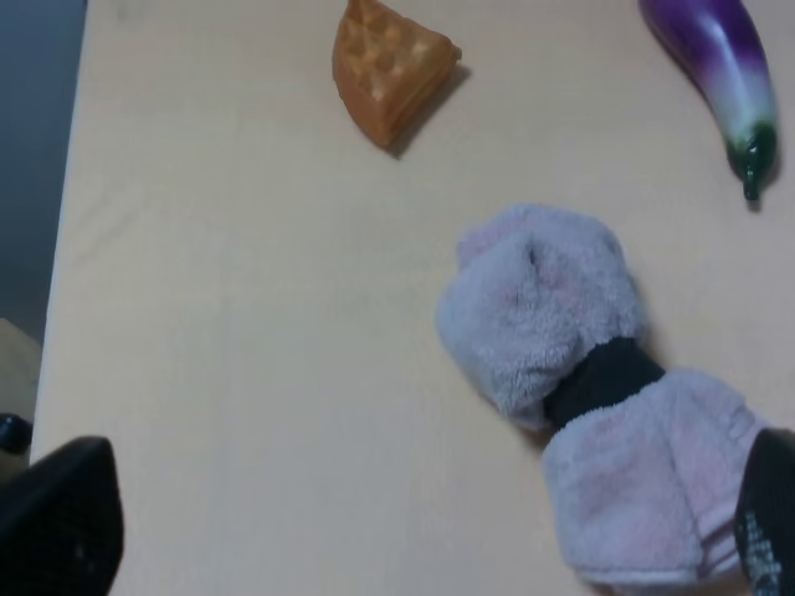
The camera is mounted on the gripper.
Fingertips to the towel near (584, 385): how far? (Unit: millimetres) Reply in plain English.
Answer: I'd put it at 217 millimetres.
